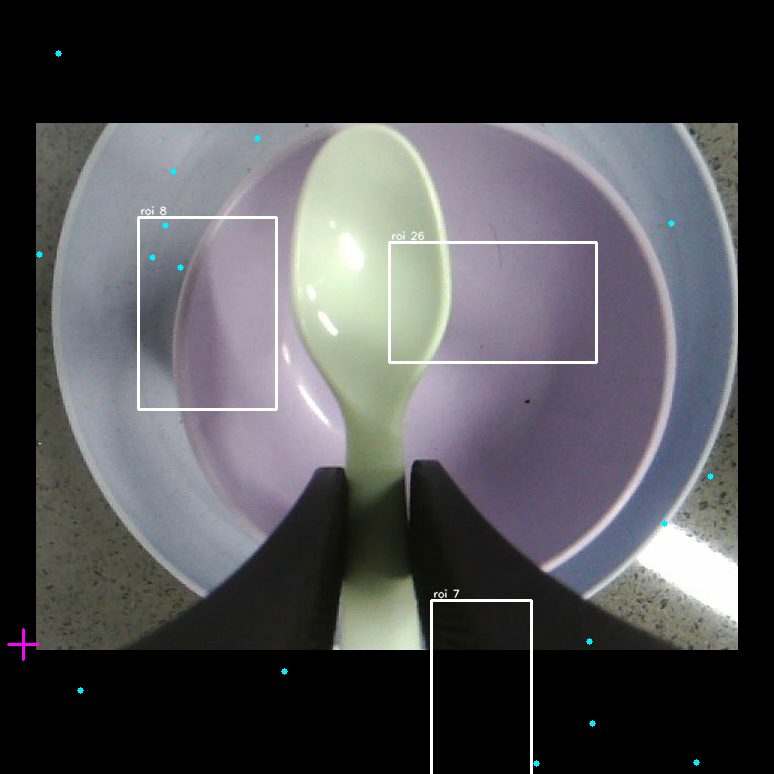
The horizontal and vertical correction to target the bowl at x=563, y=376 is 6.0 cm right and 0.6 cm up.
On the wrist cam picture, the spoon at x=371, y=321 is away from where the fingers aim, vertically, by 3.4 cm up.
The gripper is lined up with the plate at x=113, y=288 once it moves 9.0 cm left and 2.6 cm up.
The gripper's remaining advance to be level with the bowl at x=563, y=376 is 5.6 cm.
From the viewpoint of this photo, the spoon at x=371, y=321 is 12.8 cm away.
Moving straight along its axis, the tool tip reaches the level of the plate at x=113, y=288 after 8.8 cm.
